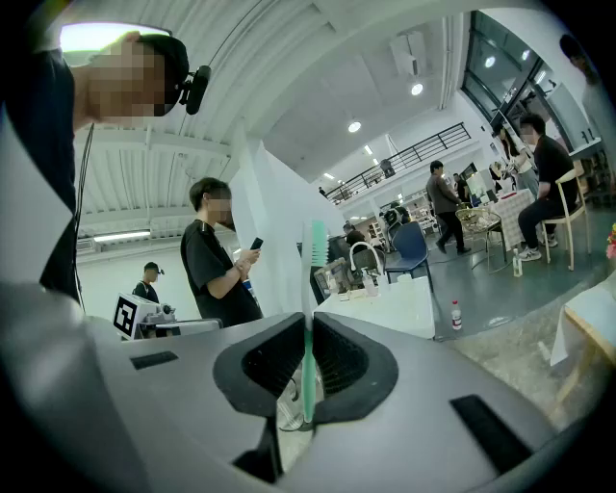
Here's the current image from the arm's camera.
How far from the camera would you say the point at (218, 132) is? Around 138 centimetres.
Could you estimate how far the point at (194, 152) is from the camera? Its depth is about 131 centimetres.
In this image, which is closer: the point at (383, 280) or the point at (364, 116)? Should be the point at (383, 280).
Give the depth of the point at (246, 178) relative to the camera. Maybe 135 centimetres.
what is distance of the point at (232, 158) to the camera It's about 161 centimetres away.
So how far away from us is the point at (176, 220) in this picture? Around 275 centimetres.
